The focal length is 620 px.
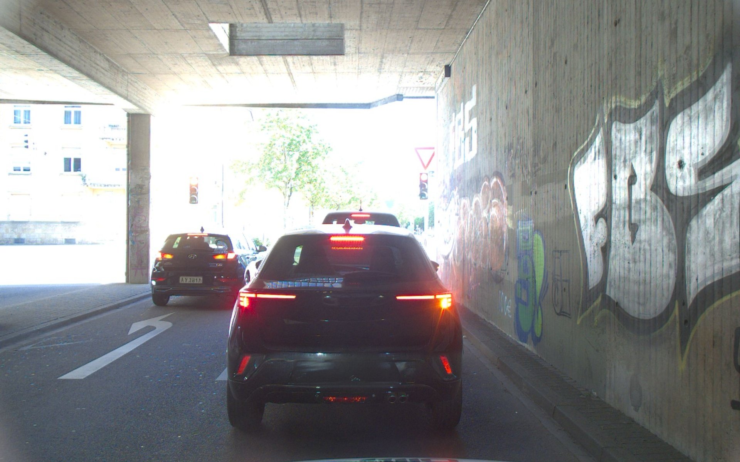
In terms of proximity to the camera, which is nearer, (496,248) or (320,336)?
(320,336)

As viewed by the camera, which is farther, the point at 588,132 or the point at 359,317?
the point at 588,132

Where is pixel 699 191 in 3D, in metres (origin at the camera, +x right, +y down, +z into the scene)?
(2.07, -0.22, 3.98)

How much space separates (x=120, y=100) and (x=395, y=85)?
6393 mm

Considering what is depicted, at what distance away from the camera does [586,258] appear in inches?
232

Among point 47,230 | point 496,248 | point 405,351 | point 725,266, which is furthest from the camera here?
point 47,230

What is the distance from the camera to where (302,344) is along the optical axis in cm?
420

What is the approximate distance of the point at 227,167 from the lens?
61170 millimetres

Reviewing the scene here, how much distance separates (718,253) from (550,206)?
3160 mm

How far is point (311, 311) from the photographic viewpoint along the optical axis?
14.1 ft

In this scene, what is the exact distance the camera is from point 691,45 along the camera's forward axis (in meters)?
4.08

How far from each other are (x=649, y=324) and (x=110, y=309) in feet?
30.7

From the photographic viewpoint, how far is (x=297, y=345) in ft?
14.2

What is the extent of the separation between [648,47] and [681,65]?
0.53m

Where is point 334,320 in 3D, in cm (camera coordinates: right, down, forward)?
(-28, 61, 425)

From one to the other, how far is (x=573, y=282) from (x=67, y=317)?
7.76 meters

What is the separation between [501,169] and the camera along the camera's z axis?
9136mm

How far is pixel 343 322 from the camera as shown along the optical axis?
4193mm

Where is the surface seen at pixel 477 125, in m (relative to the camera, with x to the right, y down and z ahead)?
(1.77, -1.70, 10.86)

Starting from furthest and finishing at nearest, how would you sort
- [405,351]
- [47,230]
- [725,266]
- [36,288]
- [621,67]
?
[47,230]
[36,288]
[621,67]
[405,351]
[725,266]

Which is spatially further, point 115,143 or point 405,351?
point 115,143

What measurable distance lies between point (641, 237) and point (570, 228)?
159 centimetres

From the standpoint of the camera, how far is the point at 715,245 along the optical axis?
3829 mm
